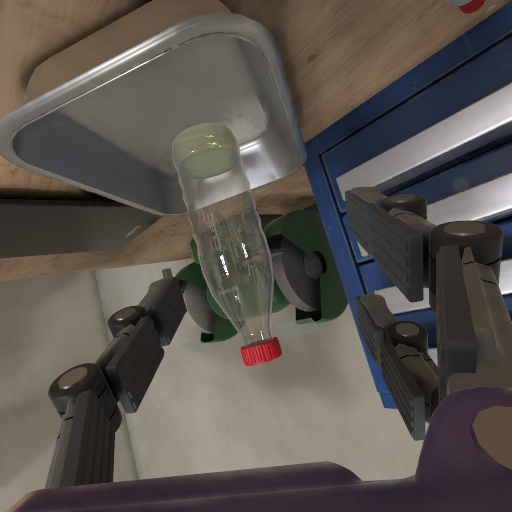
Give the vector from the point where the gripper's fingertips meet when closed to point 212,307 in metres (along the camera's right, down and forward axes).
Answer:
(-0.091, 0.086, 0.499)

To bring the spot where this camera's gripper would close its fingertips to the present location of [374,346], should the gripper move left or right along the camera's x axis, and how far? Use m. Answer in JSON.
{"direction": "right", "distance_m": 0.047}

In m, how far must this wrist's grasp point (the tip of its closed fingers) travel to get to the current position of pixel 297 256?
0.370

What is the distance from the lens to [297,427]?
2.461 feet

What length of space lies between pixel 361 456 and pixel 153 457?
3.277 feet

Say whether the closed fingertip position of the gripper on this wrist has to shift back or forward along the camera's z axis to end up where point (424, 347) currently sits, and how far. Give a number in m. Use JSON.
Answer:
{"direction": "back", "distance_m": 0.021}

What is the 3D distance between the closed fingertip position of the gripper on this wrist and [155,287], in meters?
0.052

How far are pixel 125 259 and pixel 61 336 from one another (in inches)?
38.46

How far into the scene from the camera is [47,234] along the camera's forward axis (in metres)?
0.370

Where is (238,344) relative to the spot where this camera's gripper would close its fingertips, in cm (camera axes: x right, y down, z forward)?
(-5.1, 22.2, 72.2)

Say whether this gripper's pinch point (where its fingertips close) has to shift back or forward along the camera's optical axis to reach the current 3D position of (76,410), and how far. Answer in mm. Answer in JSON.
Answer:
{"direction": "back", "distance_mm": 60}

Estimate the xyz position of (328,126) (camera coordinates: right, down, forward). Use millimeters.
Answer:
(78, -140, 345)

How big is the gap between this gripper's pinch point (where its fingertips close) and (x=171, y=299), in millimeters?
44

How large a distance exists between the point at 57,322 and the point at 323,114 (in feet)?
4.847

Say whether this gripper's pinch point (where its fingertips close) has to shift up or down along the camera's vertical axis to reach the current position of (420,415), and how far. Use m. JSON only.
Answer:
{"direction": "down", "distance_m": 0.034}

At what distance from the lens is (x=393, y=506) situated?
2.6cm

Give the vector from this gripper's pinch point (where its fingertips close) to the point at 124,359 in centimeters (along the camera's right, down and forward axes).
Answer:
(-4.7, 1.7, -4.0)

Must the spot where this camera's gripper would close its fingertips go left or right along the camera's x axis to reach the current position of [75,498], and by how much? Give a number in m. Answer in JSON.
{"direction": "left", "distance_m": 0.026}

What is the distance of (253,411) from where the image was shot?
0.852 m

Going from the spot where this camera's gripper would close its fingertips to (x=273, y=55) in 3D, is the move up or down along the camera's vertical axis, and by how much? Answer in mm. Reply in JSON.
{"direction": "up", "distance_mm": 117}
